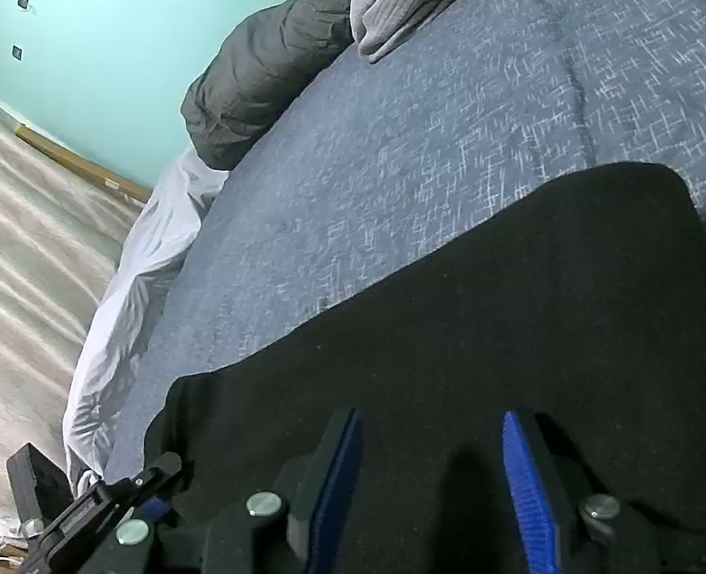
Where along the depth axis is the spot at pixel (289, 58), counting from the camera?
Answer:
I'd estimate 89.9 cm.
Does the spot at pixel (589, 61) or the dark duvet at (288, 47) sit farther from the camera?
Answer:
The dark duvet at (288, 47).
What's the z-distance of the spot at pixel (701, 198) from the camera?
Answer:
It's roughly 13.1 cm from the lens.
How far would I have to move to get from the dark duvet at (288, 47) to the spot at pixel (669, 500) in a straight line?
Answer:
The distance is about 101.8 cm.
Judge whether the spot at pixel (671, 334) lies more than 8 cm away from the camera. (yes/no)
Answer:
yes
